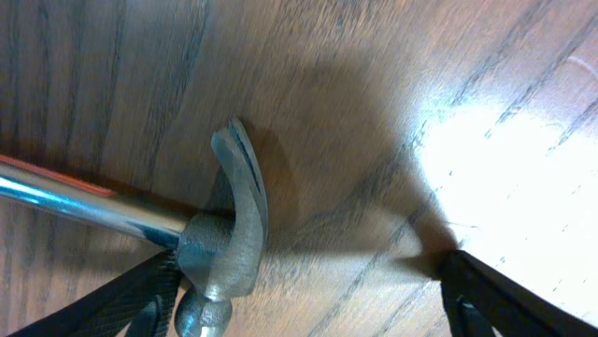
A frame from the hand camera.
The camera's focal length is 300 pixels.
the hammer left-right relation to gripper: Left
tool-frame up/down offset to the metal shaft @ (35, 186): 34 mm up
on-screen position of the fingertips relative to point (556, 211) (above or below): Below
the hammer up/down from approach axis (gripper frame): 22 mm up
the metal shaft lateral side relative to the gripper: Left
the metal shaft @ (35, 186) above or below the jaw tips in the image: Above
